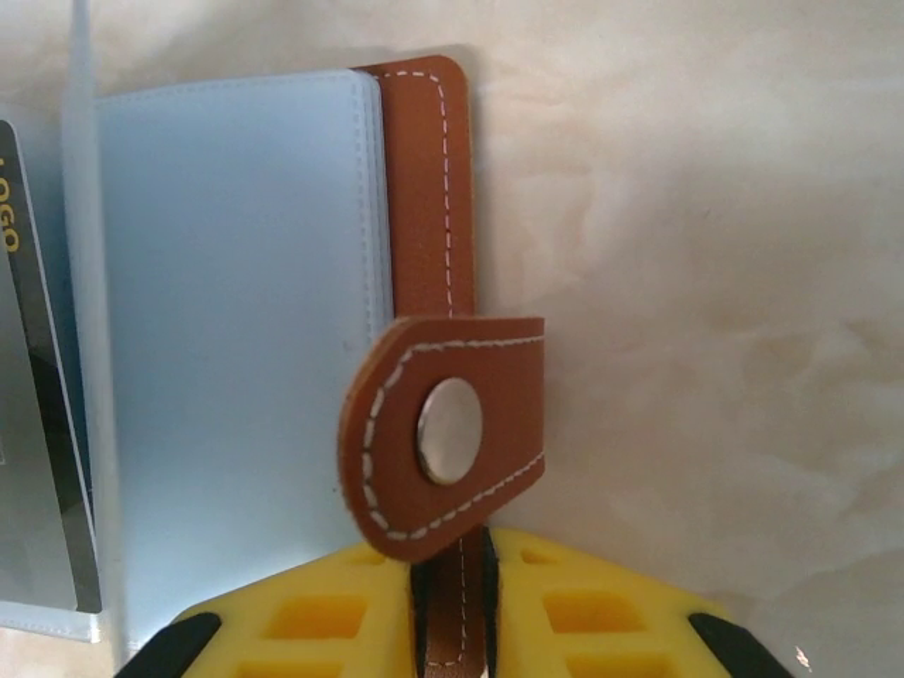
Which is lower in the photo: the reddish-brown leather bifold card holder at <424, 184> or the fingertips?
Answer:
the fingertips
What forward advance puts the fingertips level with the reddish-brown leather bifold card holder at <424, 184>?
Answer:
1.8 centimeters
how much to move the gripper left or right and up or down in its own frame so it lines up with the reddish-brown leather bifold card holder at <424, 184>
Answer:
left by 0.5 centimeters and up by 5.8 centimeters
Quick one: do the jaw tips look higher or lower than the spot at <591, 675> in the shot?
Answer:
higher
